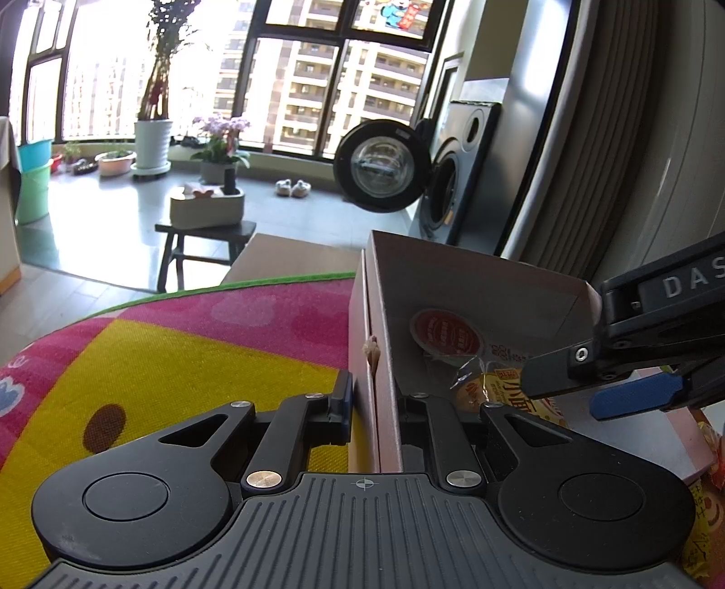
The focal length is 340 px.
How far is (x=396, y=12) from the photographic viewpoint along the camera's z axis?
5.891 ft

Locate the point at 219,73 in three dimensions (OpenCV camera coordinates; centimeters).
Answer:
(-108.7, -170.7, 199.3)

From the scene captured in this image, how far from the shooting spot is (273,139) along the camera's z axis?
2370 millimetres

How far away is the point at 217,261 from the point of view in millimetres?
1064

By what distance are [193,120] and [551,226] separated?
2.29 m

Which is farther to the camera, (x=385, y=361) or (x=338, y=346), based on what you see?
(x=338, y=346)

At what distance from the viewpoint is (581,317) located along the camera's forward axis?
0.818ft

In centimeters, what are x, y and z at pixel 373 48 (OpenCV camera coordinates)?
(7.9, -180.5, 196.9)

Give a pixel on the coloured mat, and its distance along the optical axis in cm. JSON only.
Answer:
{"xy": [181, 363], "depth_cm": 17.2}

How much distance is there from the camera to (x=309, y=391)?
0.18 m

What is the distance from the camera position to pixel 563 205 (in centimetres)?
75.9

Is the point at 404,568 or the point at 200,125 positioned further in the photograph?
the point at 200,125

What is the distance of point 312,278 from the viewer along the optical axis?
0.28m

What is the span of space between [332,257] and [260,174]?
2335 millimetres

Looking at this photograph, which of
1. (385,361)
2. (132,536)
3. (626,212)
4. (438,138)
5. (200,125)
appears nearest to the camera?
(132,536)

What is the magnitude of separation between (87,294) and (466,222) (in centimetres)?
141.2

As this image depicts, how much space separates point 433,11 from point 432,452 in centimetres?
268.8

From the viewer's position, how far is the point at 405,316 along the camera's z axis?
24.1 cm
